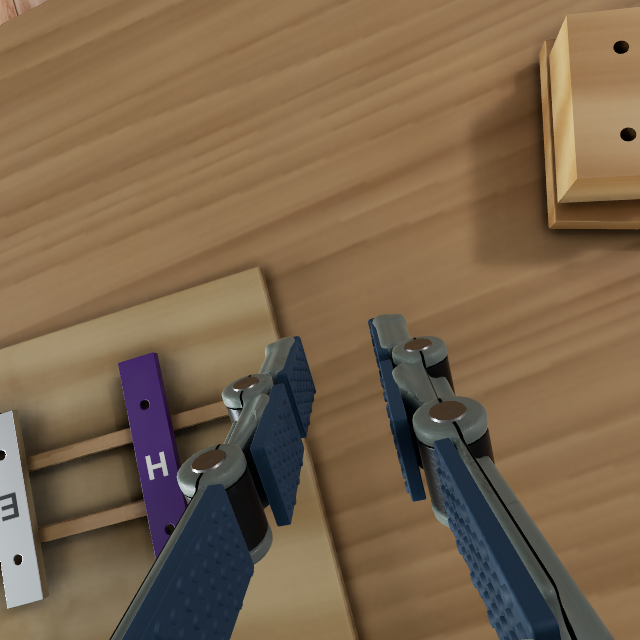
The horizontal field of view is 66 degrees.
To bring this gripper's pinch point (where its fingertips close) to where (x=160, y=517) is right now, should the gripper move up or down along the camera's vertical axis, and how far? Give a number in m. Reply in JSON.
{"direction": "down", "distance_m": 0.083}

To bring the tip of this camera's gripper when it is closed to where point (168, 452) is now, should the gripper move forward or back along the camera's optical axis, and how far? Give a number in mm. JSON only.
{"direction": "forward", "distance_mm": 96}

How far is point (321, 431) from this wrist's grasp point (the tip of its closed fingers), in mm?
117

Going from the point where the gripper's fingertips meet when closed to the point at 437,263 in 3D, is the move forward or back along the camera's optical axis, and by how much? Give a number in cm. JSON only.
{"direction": "forward", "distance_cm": 11.1}

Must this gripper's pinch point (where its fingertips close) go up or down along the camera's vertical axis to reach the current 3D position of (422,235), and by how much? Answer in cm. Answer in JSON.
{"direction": "up", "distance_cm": 6.9}

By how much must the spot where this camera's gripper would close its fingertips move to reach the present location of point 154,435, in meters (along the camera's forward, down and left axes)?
(0.099, 0.042, 0.096)

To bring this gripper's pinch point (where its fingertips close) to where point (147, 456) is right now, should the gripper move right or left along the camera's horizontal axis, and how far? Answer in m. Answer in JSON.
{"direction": "left", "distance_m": 0.100}

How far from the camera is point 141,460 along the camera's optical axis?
26.7cm

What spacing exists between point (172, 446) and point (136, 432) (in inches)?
0.88

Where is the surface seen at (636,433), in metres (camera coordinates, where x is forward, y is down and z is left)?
(0.251, 0.057, -0.160)

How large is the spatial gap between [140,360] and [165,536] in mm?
94

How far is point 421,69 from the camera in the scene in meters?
0.30

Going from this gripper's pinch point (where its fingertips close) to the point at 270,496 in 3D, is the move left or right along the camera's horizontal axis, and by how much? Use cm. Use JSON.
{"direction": "left", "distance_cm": 1.9}

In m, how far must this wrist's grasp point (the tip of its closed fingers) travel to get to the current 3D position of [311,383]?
0.02

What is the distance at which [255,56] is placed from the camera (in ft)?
1.05

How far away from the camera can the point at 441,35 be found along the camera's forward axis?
300 millimetres

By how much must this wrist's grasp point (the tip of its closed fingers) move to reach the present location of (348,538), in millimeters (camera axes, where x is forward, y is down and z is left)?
(98, 97, -8)

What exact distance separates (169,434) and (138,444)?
0.02m

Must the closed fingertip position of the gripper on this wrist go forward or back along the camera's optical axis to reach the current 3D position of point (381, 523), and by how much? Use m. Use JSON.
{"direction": "forward", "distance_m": 0.096}

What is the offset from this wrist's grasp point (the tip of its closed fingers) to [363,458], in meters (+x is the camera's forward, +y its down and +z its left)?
(0.103, 0.055, -0.017)
